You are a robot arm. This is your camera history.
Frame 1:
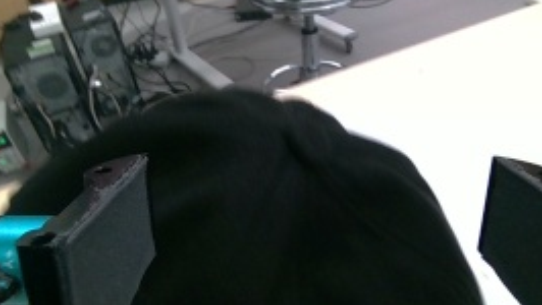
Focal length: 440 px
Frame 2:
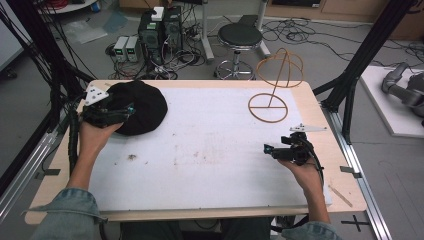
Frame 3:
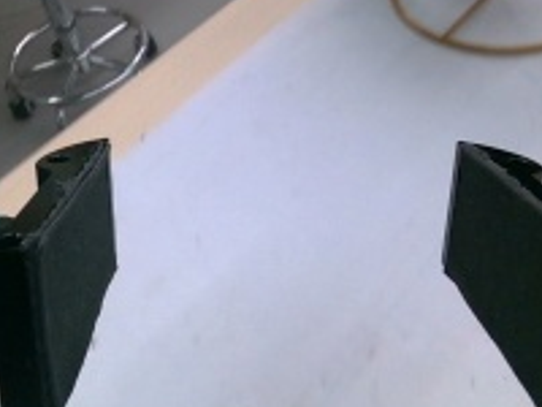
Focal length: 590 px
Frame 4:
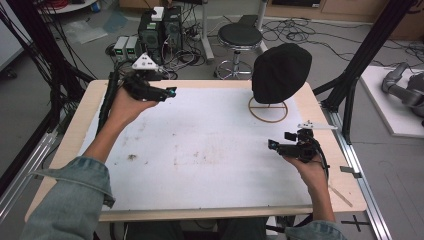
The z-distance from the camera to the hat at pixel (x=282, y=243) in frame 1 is 0.15 m.
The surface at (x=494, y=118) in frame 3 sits 0.39 m from the camera.
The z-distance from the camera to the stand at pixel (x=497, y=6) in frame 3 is 0.45 m.
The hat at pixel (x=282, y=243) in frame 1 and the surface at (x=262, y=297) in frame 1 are 0.02 m apart.
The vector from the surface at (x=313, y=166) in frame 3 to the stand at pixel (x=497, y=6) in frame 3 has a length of 0.21 m.
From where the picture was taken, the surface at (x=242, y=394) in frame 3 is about 0.30 m away.
